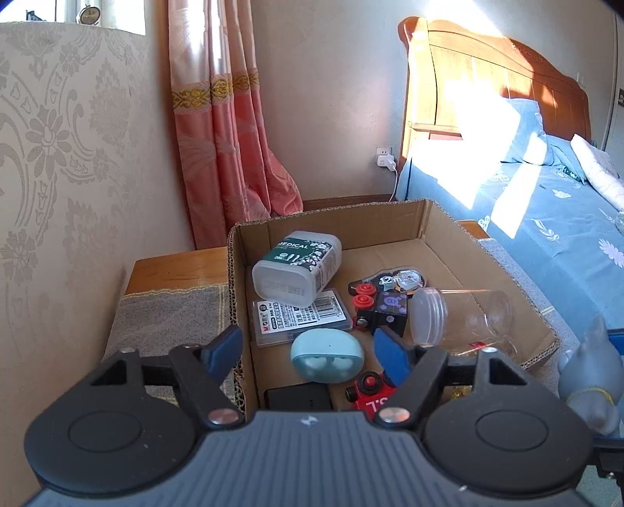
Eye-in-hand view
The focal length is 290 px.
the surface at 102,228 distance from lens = 31.1 cm.
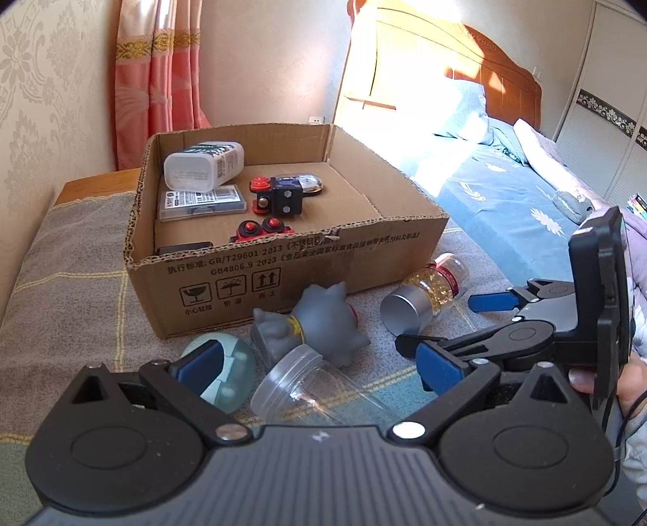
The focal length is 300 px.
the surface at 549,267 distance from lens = 58.3 cm.
